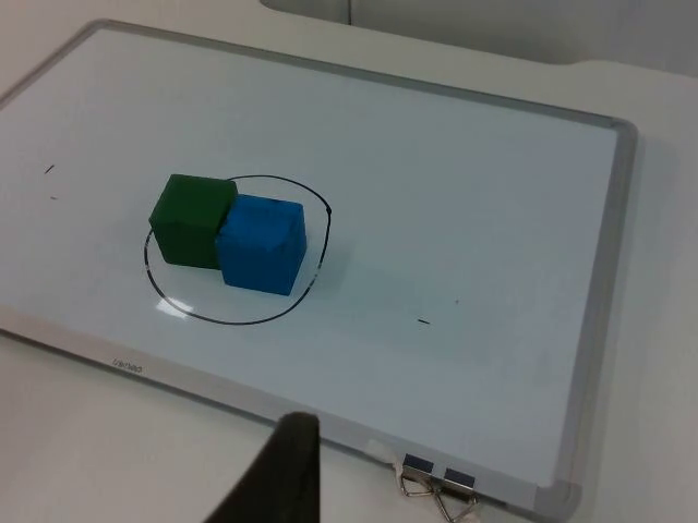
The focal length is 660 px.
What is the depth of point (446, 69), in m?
0.68
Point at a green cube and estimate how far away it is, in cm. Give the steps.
Pixel: (193, 221)
Endpoints: (178, 265), (200, 177)
Span in the image = sqrt((200 - 178)^2 + (265 - 177)^2) = 91 px
Actual span: about 6.8 cm
Distance from the camera = focal length * actual span / span in the image = 660 * 6.8 / 91 = 49.3 cm
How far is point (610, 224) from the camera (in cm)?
52.7
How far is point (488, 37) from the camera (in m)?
0.73
